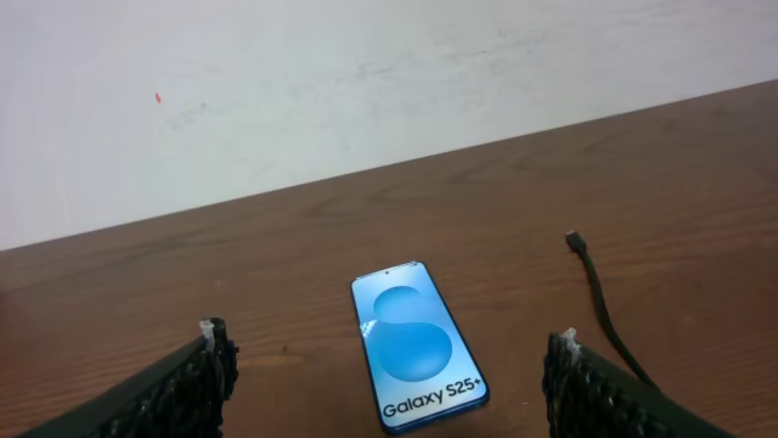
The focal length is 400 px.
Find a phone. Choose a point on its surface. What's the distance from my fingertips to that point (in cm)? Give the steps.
Where the fingertips would meet: at (387, 359), depth: about 9.5 cm
Phone: at (428, 381), depth: about 27.0 cm
Ahead = object depth - fingertip depth = 27.0 - 9.5 = 17.5 cm
Right of the fingertips: about 2.6 cm
Down from the fingertips: about 7.7 cm
Straight-line distance = sqrt(ahead^2 + right^2 + down^2) = sqrt(17.5^2 + 2.6^2 + 7.7^2) = 19.3 cm
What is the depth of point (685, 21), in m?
0.584
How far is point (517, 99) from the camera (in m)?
0.600
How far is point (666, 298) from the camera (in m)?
0.308
